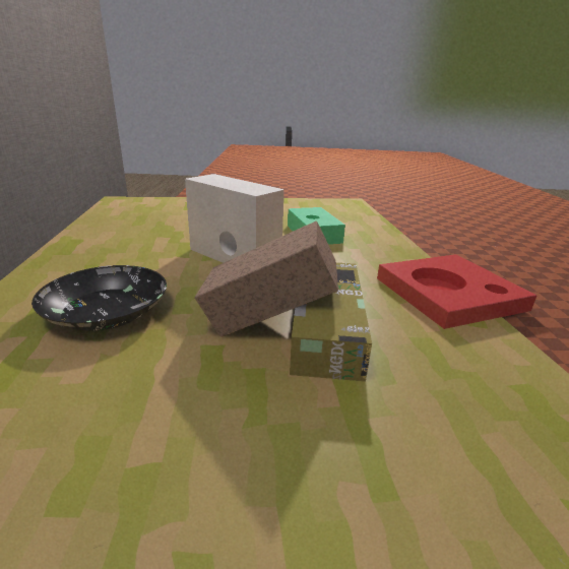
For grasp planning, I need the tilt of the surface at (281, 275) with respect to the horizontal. 90°.
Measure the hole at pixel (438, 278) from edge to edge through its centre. 4.3 cm.
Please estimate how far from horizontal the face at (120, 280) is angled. 42°.
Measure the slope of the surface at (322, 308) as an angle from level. 0°.
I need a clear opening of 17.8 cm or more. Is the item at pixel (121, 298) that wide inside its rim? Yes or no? No.
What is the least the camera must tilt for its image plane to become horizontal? 63°.
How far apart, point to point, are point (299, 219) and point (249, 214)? 11.6 cm.
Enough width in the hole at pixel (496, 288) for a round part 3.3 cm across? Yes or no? No.
